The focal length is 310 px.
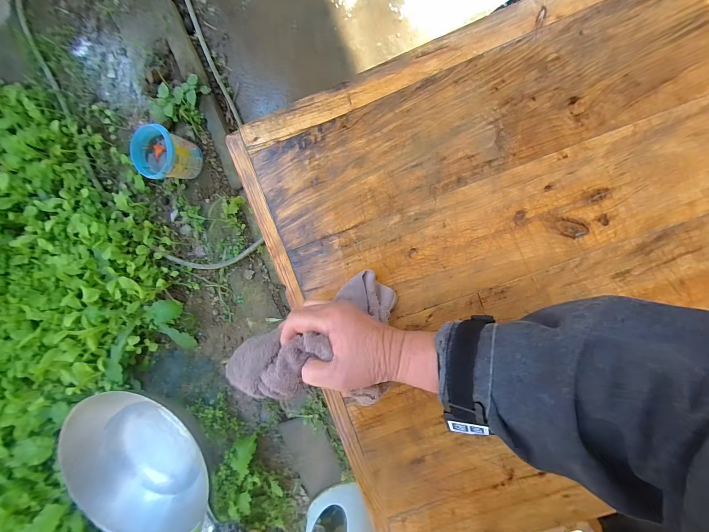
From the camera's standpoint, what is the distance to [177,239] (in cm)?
100.9

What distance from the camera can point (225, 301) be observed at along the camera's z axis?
3.306ft

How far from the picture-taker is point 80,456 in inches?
17.19

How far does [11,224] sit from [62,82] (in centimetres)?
48.8

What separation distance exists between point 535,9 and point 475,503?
62.0 cm

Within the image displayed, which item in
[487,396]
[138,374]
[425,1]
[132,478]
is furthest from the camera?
[138,374]

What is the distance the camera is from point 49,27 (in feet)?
3.26

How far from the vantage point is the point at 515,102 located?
14.51 inches

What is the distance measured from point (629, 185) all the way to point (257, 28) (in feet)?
3.60

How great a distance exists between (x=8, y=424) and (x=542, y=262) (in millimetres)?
1773

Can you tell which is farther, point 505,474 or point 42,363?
point 42,363

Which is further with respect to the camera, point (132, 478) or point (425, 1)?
point (425, 1)

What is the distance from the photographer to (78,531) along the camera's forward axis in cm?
103.2

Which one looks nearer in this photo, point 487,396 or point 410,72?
point 487,396

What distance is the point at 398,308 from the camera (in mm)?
391

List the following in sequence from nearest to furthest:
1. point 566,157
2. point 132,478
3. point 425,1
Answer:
point 566,157 → point 132,478 → point 425,1

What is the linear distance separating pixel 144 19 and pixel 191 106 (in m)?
0.34

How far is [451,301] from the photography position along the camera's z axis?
38.4cm

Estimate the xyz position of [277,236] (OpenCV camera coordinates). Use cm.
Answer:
(-10.2, -3.9, 40.7)

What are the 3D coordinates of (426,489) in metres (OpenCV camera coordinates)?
(0.095, 0.294, 0.403)

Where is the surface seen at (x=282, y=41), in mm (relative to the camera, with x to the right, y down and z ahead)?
(-226, -707, 966)

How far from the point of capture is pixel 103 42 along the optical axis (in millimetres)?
1009

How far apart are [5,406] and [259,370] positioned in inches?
56.17
